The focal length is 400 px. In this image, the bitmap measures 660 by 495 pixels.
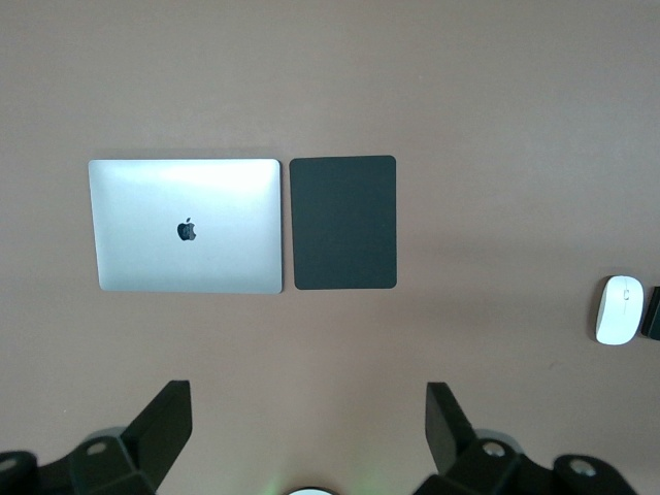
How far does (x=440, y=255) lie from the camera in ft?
2.081

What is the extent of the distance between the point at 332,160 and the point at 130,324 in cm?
43.5

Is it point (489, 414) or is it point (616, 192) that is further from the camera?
point (489, 414)

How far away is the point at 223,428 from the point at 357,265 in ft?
1.225

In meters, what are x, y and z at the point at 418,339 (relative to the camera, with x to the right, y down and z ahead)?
(0.140, 0.145, 0.658)

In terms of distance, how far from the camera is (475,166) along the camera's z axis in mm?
611

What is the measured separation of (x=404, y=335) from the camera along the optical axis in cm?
65.8

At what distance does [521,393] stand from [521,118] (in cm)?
44.6

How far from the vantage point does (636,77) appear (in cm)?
58.3

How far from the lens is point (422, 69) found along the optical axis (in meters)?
0.591

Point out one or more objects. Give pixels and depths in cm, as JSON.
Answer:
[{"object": "mouse", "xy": [619, 310], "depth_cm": 61.4}]

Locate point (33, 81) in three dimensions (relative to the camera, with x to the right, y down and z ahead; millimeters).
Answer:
(-464, -263, 613)

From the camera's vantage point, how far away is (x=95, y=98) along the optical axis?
24.17 inches

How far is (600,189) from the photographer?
0.610 meters

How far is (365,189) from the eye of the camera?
0.621 m

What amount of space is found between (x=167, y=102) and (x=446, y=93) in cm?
42.4

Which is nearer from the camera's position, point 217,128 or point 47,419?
point 217,128

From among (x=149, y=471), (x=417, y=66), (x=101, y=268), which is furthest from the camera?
(x=101, y=268)
